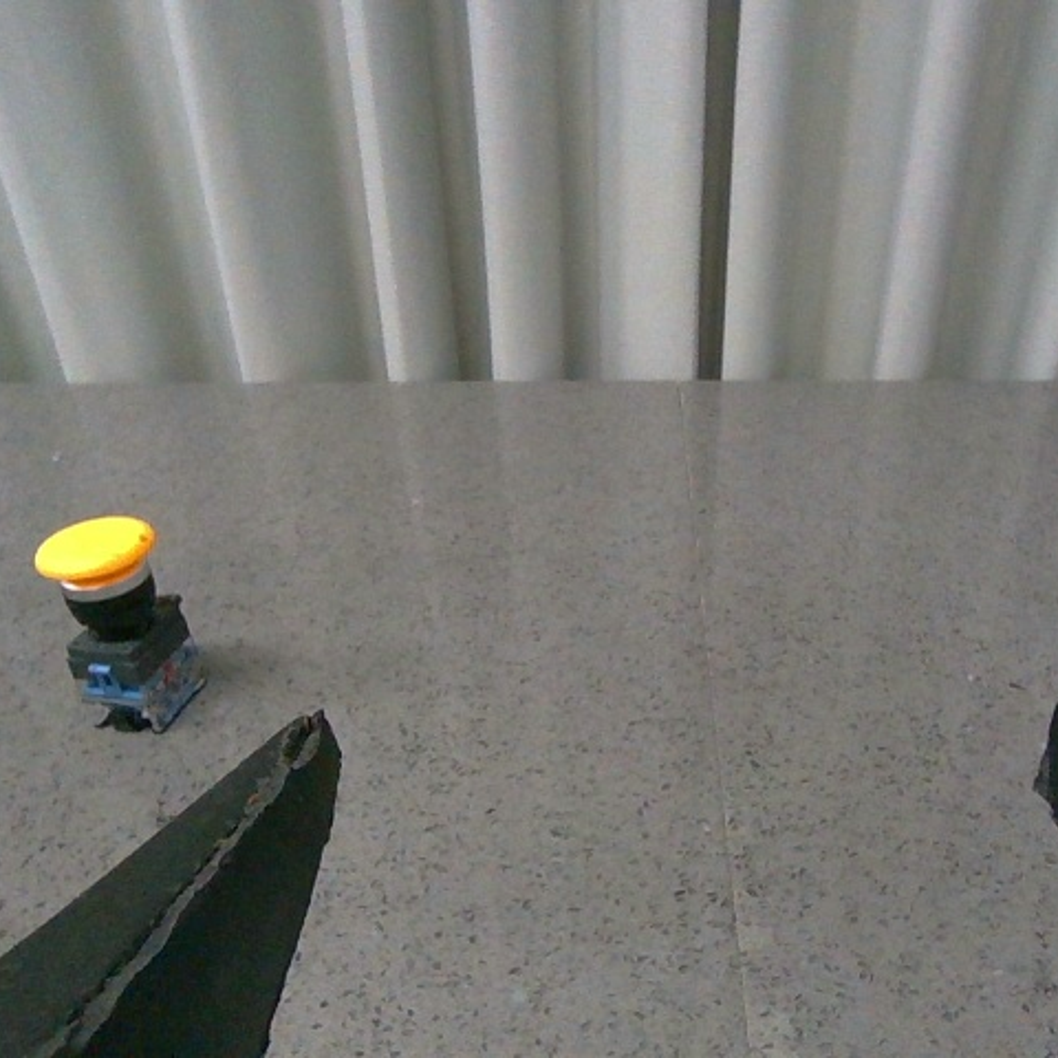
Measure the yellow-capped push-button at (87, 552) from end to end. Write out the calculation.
Actual span: about 3.6 cm
Edges: (38, 552), (148, 552)
Apparent span = 148 - 38 = 110 px
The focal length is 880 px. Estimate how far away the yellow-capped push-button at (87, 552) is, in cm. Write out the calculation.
Distance = focal length * actual span / apparent span = 880 * 3.6 / 110 = 28.8 cm
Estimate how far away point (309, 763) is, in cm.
9.2
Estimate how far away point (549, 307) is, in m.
0.673
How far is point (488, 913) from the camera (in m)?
0.267
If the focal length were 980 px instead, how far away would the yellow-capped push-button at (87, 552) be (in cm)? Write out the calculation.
Distance = focal length * actual span / apparent span = 980 * 3.6 / 110 = 32.1 cm
